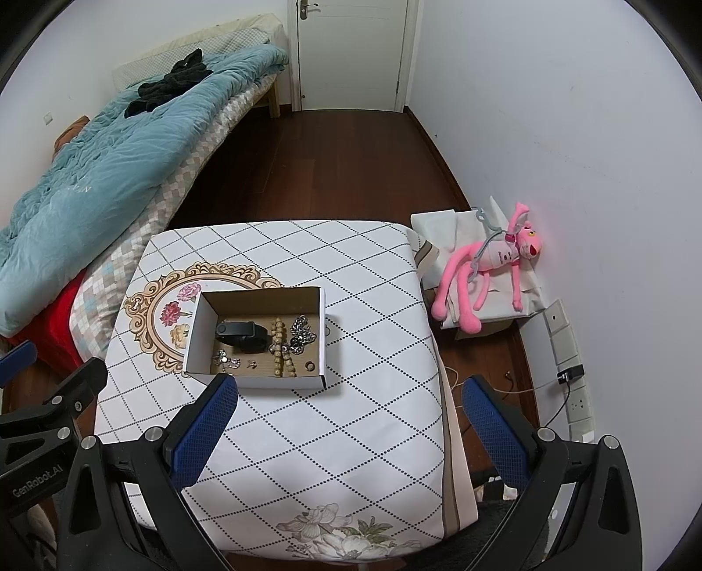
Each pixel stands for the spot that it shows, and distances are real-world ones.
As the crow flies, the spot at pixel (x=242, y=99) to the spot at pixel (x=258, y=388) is 133 centimeters.
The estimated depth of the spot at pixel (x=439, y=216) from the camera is 86 centimeters.
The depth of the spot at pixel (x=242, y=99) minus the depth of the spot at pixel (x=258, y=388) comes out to 64 centimeters.
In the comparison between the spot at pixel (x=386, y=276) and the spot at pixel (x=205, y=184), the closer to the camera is the spot at pixel (x=386, y=276).
